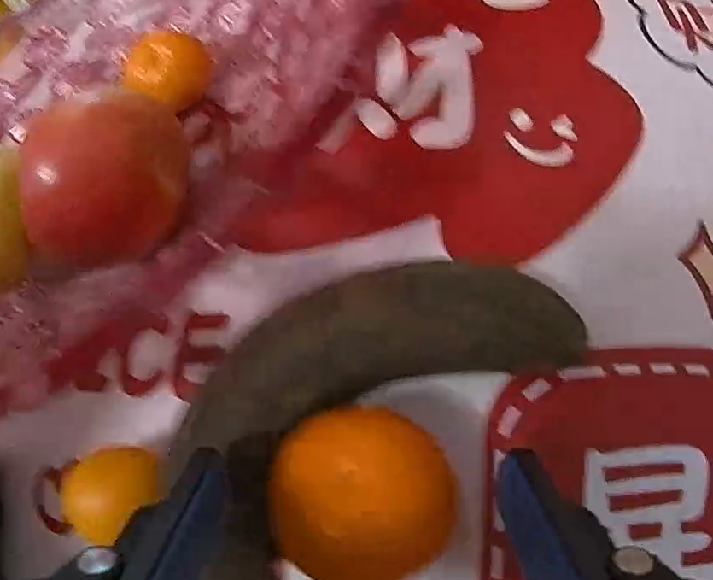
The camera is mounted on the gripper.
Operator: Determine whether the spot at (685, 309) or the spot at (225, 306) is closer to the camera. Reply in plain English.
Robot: The spot at (685, 309) is closest.
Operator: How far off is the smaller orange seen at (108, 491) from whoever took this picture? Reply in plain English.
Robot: Maybe 12.9 cm.
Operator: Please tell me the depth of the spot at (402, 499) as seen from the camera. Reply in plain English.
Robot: About 10.4 cm from the camera.
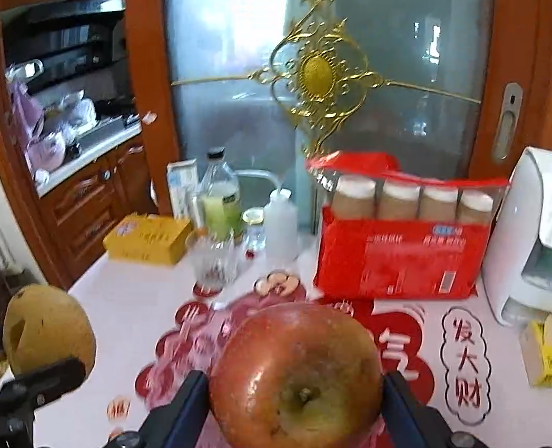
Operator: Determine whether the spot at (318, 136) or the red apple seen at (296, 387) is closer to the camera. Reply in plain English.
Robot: The red apple seen at (296, 387) is closest.
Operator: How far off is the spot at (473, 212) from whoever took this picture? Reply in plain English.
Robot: Maybe 42.6 cm.
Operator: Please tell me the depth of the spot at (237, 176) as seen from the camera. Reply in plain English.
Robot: About 67.5 cm from the camera.
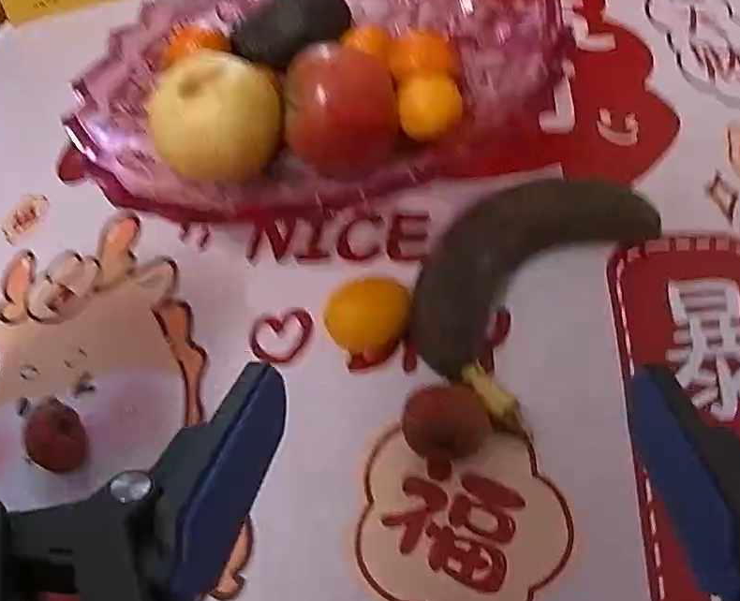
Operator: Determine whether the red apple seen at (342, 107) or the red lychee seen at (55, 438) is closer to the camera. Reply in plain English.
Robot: The red lychee is closest.
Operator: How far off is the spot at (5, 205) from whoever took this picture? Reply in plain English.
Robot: Maybe 34.3 cm.
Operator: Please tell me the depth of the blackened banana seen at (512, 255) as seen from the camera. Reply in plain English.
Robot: About 24.2 cm from the camera.
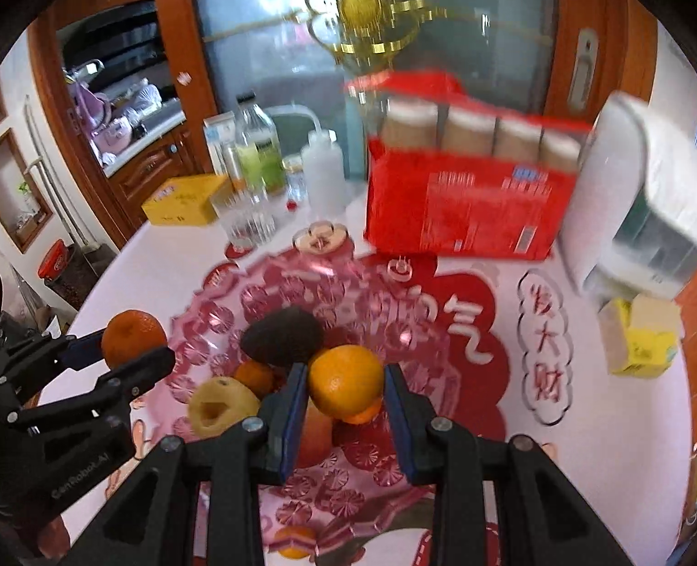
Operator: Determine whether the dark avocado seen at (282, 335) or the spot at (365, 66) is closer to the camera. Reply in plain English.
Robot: The dark avocado seen at (282, 335) is closest.
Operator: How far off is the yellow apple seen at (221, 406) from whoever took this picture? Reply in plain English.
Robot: Maybe 19.0 cm.
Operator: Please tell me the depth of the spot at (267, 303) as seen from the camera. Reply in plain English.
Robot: About 29.1 cm from the camera.
